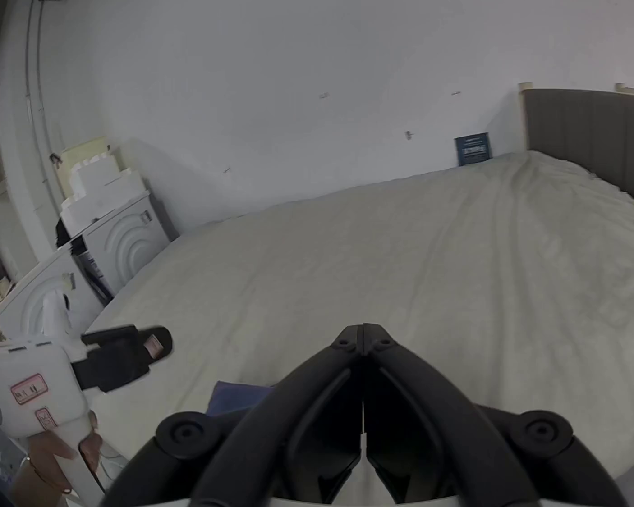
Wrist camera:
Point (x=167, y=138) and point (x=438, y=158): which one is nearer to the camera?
point (x=438, y=158)
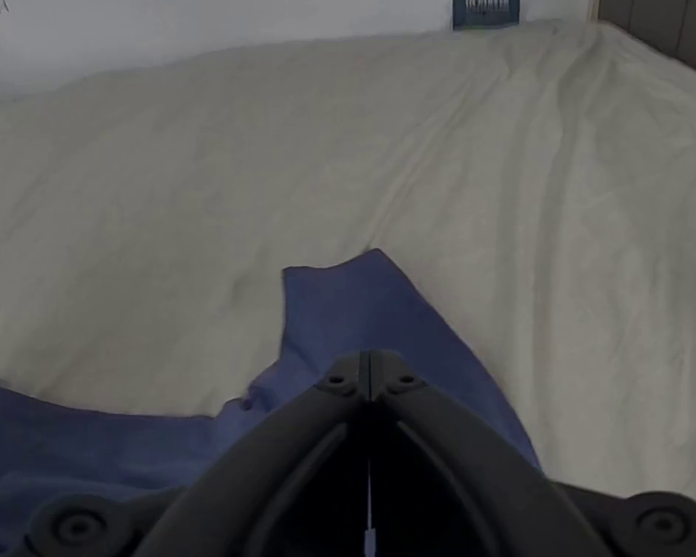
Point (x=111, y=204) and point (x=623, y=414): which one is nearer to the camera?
point (x=623, y=414)
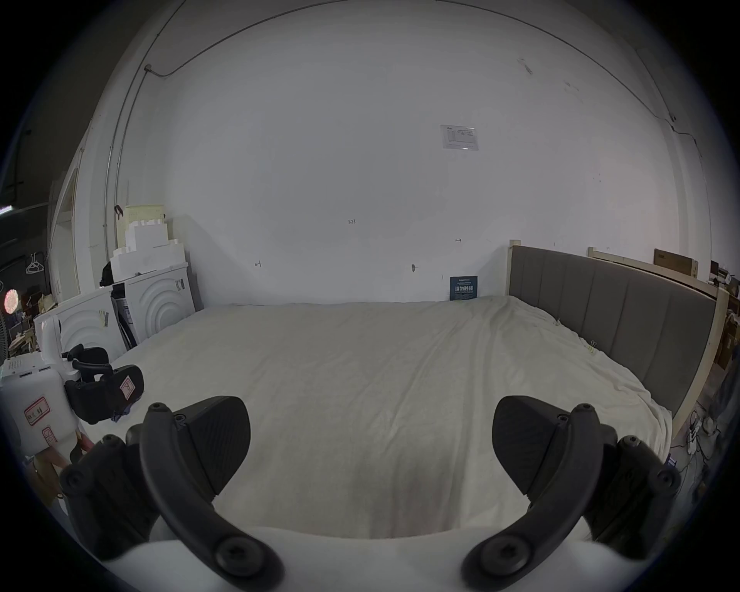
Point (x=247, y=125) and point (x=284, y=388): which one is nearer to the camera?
point (x=284, y=388)
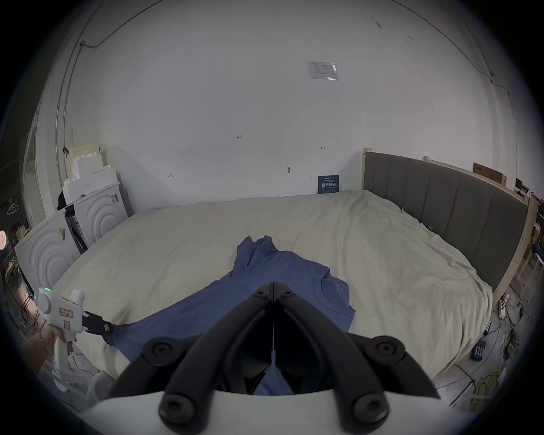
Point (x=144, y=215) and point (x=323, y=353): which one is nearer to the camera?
point (x=323, y=353)
